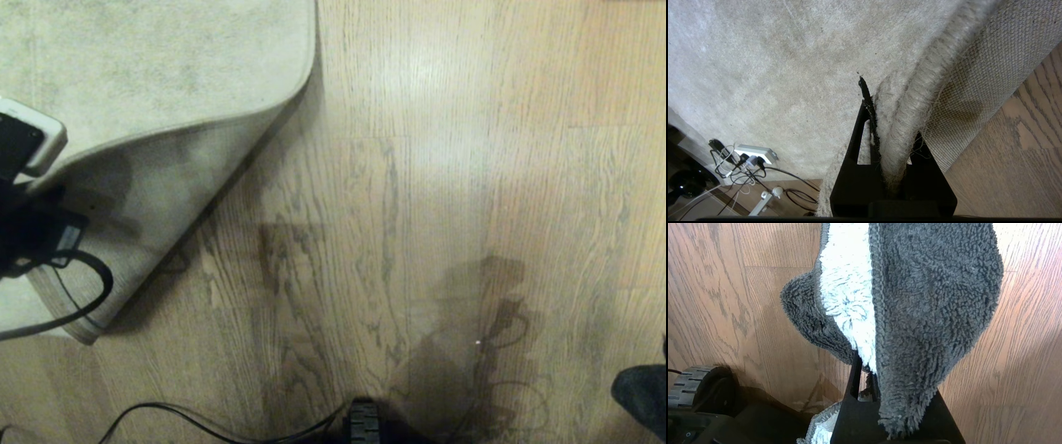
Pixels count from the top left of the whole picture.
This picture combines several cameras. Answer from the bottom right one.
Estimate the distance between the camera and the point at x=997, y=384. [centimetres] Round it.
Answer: roughly 53cm
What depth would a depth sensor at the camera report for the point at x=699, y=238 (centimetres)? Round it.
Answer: roughly 41cm
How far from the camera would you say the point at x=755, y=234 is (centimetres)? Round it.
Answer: roughly 41cm
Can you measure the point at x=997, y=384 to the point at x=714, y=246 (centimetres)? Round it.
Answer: roughly 65cm
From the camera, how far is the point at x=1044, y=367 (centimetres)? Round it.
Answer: roughly 51cm
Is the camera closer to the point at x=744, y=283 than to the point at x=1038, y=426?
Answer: yes
